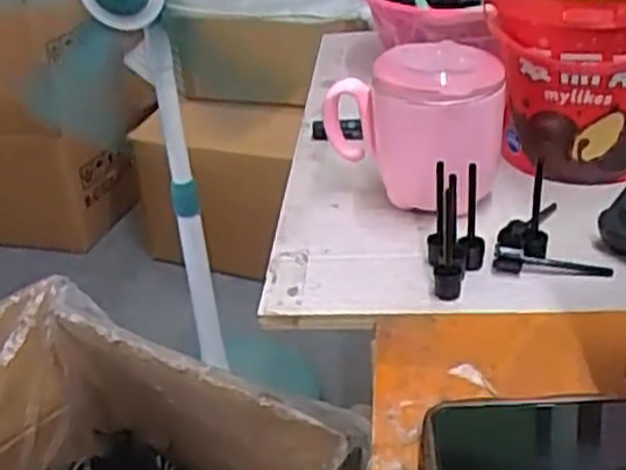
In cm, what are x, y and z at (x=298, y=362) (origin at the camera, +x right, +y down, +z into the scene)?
(-2.7, 23.8, 155.6)

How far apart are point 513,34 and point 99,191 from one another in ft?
5.089

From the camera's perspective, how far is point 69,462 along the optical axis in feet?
3.491

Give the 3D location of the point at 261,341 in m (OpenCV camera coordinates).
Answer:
(-0.100, 0.205, 1.599)

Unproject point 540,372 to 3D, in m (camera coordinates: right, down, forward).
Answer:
(0.107, 0.065, 0.389)

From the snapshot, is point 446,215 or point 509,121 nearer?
point 446,215

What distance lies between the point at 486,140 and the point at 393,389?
0.660 feet

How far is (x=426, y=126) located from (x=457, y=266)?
10.0cm

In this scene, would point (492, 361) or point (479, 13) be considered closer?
point (492, 361)

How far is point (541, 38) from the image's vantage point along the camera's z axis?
48.0 cm

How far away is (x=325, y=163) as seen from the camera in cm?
59.5

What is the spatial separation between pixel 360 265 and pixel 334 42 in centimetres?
41.6

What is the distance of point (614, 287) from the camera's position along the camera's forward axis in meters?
0.443

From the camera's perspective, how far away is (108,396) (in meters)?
1.042

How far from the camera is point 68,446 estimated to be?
1.053 metres

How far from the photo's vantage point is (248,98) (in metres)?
1.705

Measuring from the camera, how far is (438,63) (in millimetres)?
469

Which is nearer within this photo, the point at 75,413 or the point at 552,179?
the point at 552,179

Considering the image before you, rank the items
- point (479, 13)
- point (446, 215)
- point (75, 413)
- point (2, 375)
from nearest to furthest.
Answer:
point (446, 215) → point (479, 13) → point (2, 375) → point (75, 413)

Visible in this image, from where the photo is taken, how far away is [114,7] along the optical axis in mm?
1016

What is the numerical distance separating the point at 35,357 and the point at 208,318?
0.362 metres

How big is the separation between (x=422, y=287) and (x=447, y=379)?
3.02 inches

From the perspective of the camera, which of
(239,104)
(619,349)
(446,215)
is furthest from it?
(239,104)
